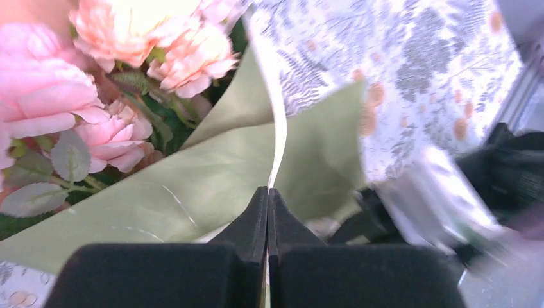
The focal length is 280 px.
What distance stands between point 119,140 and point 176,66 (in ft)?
0.21

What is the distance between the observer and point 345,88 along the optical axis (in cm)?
35.0

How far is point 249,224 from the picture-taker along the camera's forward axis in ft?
0.30

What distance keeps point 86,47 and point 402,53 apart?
386 millimetres

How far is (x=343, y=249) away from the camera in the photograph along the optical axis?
0.03 meters

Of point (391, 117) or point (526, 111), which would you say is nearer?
point (391, 117)

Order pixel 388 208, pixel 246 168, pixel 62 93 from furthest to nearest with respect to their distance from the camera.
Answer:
1. pixel 246 168
2. pixel 388 208
3. pixel 62 93

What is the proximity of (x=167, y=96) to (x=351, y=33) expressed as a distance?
0.846 feet

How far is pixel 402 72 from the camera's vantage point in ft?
1.30

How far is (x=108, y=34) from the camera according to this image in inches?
6.53

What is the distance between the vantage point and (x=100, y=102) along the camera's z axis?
17.1cm

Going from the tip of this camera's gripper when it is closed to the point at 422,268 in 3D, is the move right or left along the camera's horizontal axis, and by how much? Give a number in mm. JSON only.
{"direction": "right", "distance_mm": 19}

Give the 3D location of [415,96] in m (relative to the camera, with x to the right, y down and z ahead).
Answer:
(0.214, -0.091, 0.413)

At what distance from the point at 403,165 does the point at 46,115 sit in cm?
41.3

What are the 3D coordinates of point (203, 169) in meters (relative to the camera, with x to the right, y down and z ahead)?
(-0.057, 0.010, 0.225)

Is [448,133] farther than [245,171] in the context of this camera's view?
Yes

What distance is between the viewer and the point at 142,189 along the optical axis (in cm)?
20.4

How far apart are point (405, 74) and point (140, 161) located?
37.2cm

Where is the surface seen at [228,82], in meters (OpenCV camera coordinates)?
(-0.037, -0.062, 0.228)

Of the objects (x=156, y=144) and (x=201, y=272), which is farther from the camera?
(x=156, y=144)

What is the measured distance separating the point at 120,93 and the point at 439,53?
0.46 m

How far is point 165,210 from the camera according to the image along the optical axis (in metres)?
0.22

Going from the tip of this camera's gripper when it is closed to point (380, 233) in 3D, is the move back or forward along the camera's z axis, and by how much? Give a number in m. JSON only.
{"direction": "forward", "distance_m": 0.051}

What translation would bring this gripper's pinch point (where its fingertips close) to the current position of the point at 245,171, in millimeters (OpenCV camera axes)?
(-23, -6, 98)

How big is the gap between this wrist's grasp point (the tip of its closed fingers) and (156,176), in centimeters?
10.3

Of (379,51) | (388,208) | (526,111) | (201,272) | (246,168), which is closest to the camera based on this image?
(201,272)

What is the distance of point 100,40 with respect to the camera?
0.17m
